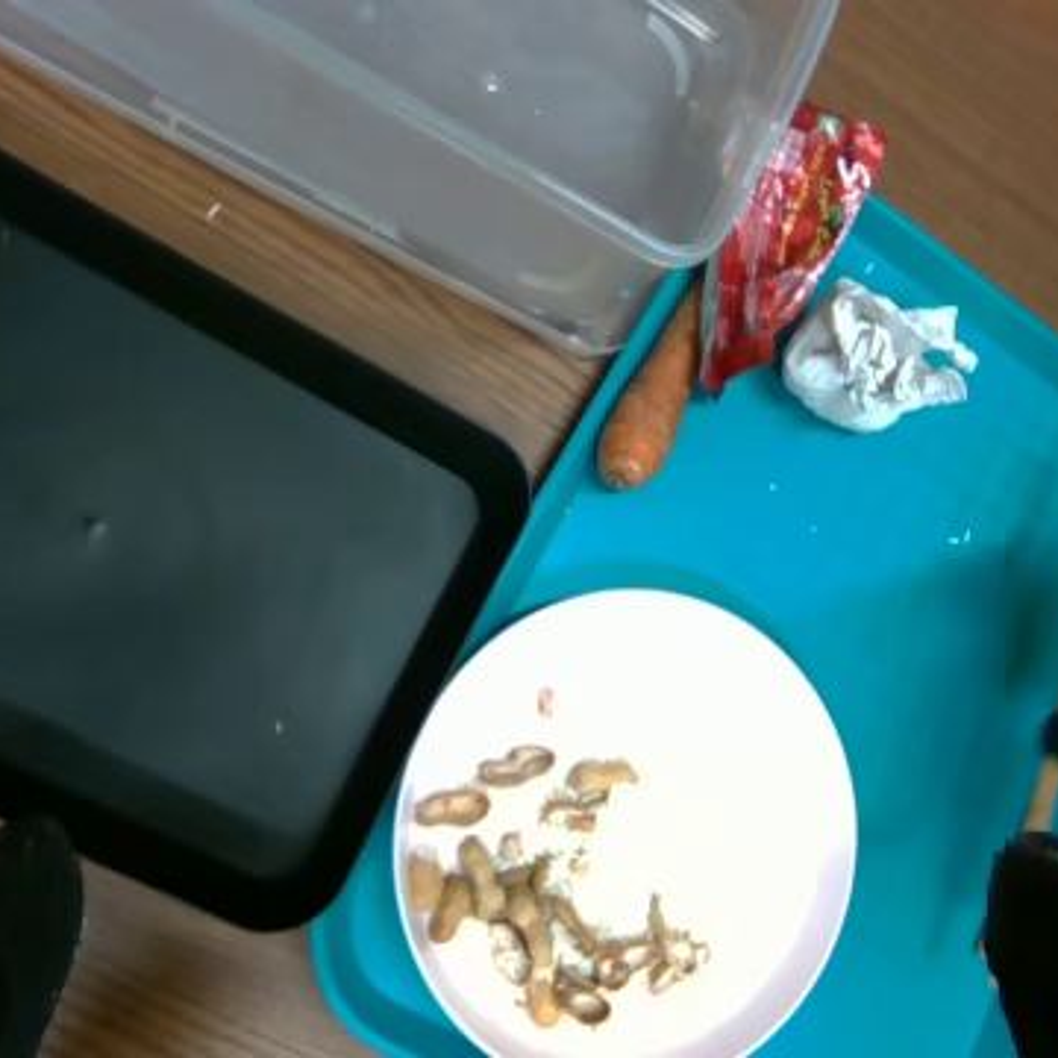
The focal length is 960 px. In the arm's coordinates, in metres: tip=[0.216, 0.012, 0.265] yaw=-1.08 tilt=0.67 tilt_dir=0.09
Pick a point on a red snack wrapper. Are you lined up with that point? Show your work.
Red snack wrapper: pixel (786, 236)
Spot straight below the gripper: (314, 728)
Gap right in the image ≈ 0.184 m
Gap up in the image ≈ 0.206 m
Image right, in the arm's axes = (cos(yaw), sin(yaw)) = (cos(-1.08), sin(-1.08)) = (0.471, -0.882)
Image up, in the arm's axes = (-sin(yaw), cos(yaw)) = (0.882, 0.471)
Move = gap right · image right + gap up · image up = 0.184 · (0.471, -0.882) + 0.206 · (0.882, 0.471) = (0.268, -0.065) m
Goal = tip + move = (0.216, 0.012) + (0.268, -0.065) = (0.484, -0.053) m
Length of the move = √(0.268² + (-0.065)²) = 0.276 m
Lined up (within 0.02 m)? 0.276 ≥ 0.02, so no
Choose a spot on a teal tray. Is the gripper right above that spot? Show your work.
Teal tray: pixel (891, 545)
Spot straight below the gripper: (314, 728)
Gap right in the image ≈ 0.250 m
Gap up in the image ≈ 0.080 m
Image right, in the arm's axes = (cos(yaw), sin(yaw)) = (cos(-1.08), sin(-1.08)) = (0.471, -0.882)
Image up, in the arm's axes = (-sin(yaw), cos(yaw)) = (0.882, 0.471)
Move = gap right · image right + gap up · image up = 0.250 · (0.471, -0.882) + 0.080 · (0.882, 0.471) = (0.188, -0.183) m
Goal = tip + move = (0.216, 0.012) + (0.188, -0.183) = (0.404, -0.171) m
Length of the move = √(0.188² + (-0.183)²) = 0.262 m
Lined up (within 0.02 m)? 0.262 ≥ 0.02, so no
